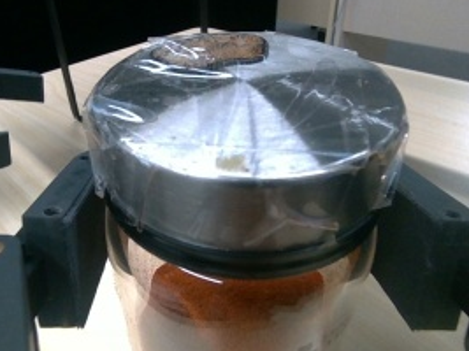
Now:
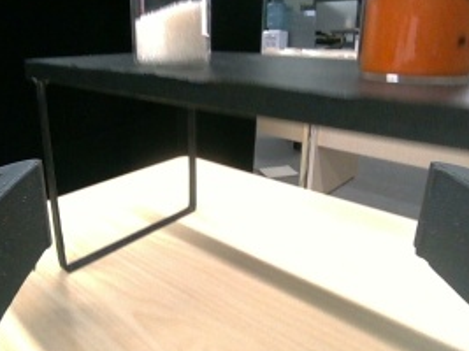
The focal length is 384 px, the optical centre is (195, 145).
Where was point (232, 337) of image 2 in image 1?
hidden
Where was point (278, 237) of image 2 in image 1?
hidden
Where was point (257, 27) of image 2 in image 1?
out of view
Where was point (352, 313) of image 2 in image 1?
hidden
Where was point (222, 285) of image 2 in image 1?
hidden
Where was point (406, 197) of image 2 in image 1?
hidden
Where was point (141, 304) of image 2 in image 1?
hidden
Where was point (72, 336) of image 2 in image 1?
hidden
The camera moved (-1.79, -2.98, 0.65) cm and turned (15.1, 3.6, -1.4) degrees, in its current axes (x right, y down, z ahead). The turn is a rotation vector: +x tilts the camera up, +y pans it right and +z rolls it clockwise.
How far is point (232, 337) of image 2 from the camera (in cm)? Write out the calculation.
In image 1: hidden, so can't triangulate
Estimated depth ≈ 27.7 cm
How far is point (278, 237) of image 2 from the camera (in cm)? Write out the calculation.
In image 1: hidden, so can't triangulate
Estimated depth ≈ 40.9 cm
